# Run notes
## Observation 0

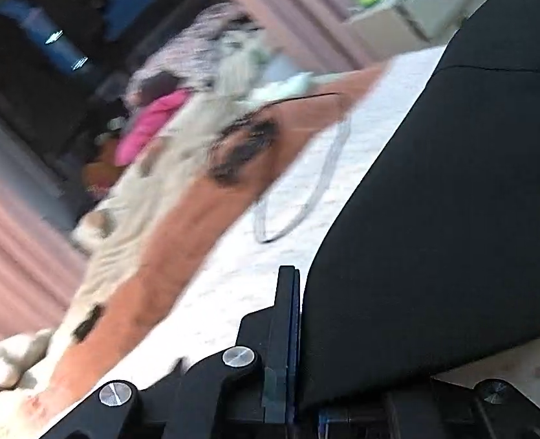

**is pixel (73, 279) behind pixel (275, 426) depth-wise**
yes

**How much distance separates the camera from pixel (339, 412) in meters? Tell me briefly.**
The camera is 0.08 meters from pixel (339, 412).

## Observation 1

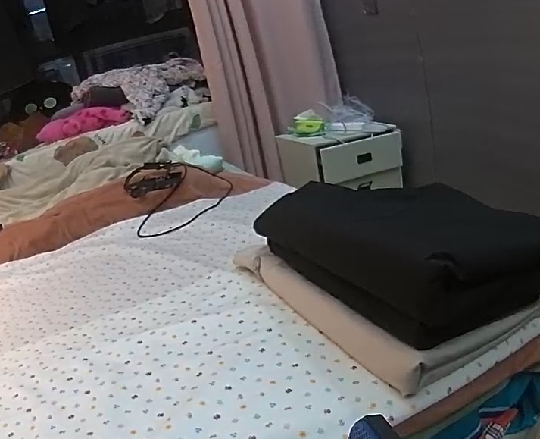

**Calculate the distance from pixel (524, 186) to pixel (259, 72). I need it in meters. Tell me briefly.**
Close to 1.41 meters.

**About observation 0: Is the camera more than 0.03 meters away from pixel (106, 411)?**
yes

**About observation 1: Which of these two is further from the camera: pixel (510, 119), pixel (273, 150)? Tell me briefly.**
I'd go with pixel (273, 150).

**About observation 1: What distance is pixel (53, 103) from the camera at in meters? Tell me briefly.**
It's about 2.49 meters away.

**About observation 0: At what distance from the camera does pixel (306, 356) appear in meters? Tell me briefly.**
About 0.09 meters.

